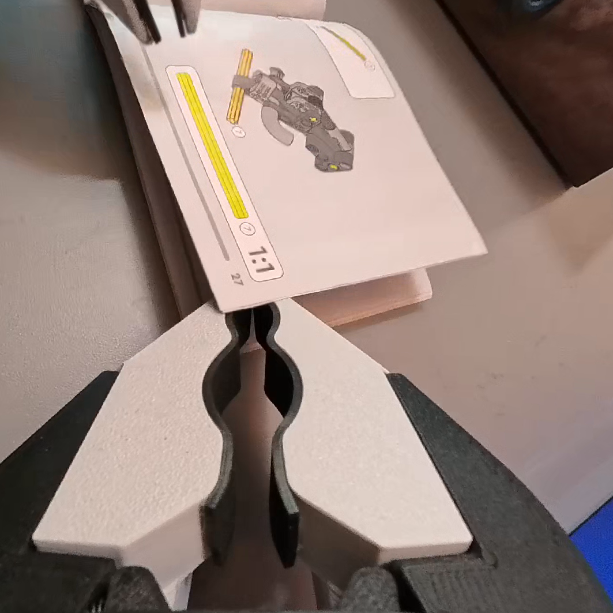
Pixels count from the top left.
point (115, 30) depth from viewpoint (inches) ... 5.8
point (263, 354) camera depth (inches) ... 6.0
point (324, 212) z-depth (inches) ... 5.8
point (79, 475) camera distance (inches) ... 2.7
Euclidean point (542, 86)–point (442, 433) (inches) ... 8.9
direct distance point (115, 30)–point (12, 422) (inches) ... 4.9
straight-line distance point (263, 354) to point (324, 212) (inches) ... 2.0
